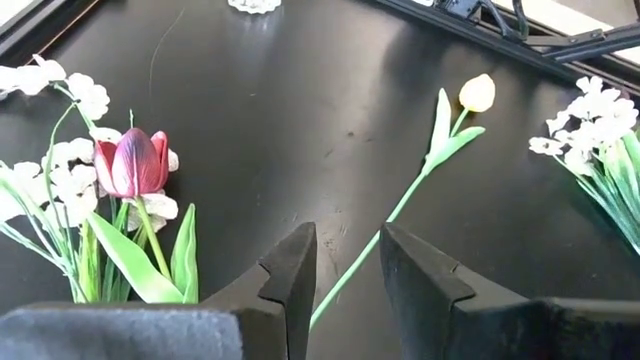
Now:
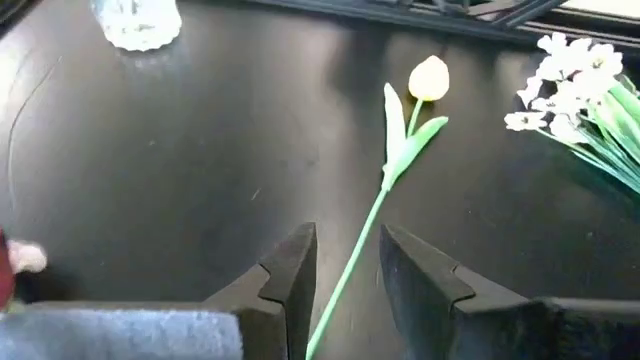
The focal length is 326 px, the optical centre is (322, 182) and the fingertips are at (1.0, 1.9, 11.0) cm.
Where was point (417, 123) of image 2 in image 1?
[460, 127]
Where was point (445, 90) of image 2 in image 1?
[489, 106]
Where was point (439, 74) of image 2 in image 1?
[487, 91]
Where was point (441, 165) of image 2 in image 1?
[470, 166]
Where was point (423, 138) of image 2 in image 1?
[461, 141]
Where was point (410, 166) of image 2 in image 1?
[445, 161]
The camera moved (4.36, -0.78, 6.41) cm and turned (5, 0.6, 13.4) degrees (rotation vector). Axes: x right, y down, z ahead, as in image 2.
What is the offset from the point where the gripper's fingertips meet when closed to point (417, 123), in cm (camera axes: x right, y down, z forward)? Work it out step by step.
In image 1: (460, 127)
Lens distortion: small
Corrected for the turn = (460, 127) rotated by (-5, -0.6, -13.4) degrees = (441, 126)
Shift in x = 441 - 417 = 24 px
Pixels from centre = 441 - 322 = 119 px
Depth = (focal length · move right - pixels from centre · move ahead) / shift = (326 · 4.36 - 119 · 6.41) / 24 = (1421.36 - 762.79) / 24 = 658.57 / 24 = 27.4 cm
Right of the camera = (x - centre x) · depth / focal length = (417 - 322) · 27.4 / 326 = 8.0 cm
Down from the camera = (y - centre y) · depth / focal length = (123 - 182) · 27.4 / 326 = -5.0 cm
From the fingertips = (right, down, depth) - fingertips = (8.0, -5.0, 27.4) - (1.0, 1.9, 11.0) = (7.0, -6.9, 16.4) cm
Between the fingers? no
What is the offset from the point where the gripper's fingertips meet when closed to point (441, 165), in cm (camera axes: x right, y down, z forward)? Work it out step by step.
In image 1: (470, 166)
Lens distortion: small
Corrected for the turn = (470, 166) rotated by (-5, -0.6, -13.4) degrees = (461, 161)
Shift in x = 461 - 441 = 20 px
Pixels from centre = 461 - 322 = 139 px
Depth = (focal length · move right - pixels from centre · move ahead) / shift = (326 · 4.36 - 139 · 6.41) / 20 = (1421.36 - 890.99) / 20 = 530.37 / 20 = 26.5 cm
Right of the camera = (x - centre x) · depth / focal length = (441 - 322) · 26.5 / 326 = 9.7 cm
Down from the camera = (y - centre y) · depth / focal length = (165 - 182) · 26.5 / 326 = -1.4 cm
From the fingertips = (right, down, depth) - fingertips = (9.7, -1.4, 26.5) - (1.0, 1.9, 11.0) = (8.7, -3.3, 15.5) cm
Between the fingers? no
